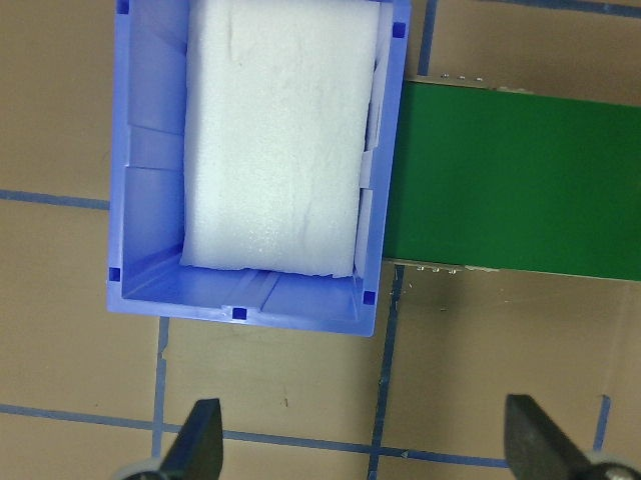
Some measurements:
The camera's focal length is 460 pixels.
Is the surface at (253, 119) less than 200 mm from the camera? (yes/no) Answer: no
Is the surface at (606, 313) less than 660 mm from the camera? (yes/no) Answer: yes
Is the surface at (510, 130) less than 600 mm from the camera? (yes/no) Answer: yes
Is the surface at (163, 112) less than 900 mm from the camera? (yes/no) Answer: yes
